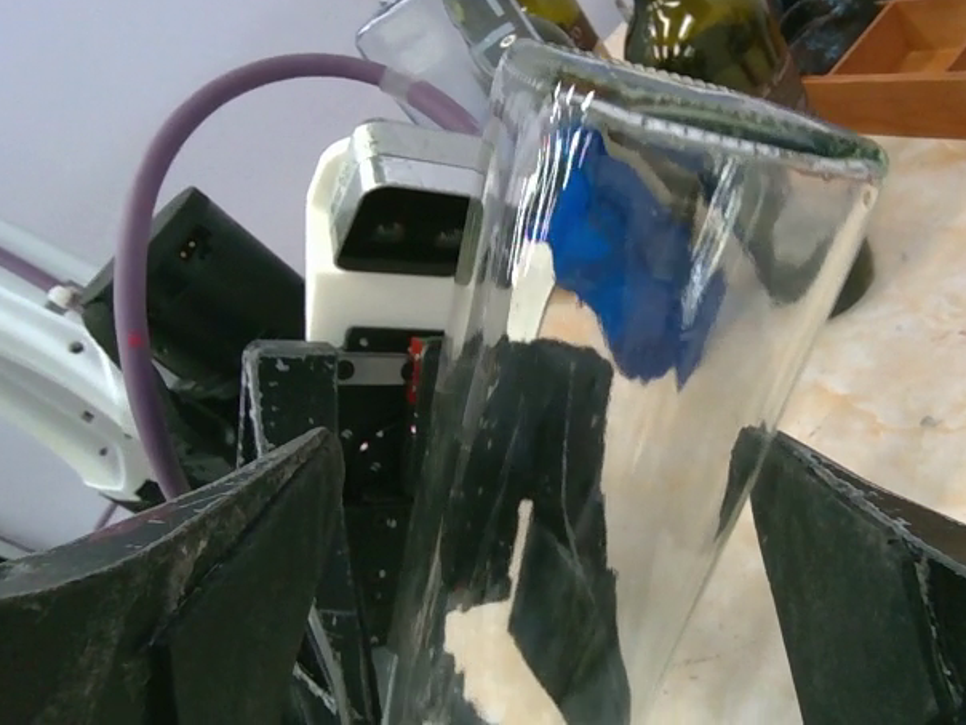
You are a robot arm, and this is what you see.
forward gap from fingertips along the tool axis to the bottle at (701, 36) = 23 cm
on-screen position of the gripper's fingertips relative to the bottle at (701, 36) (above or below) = below
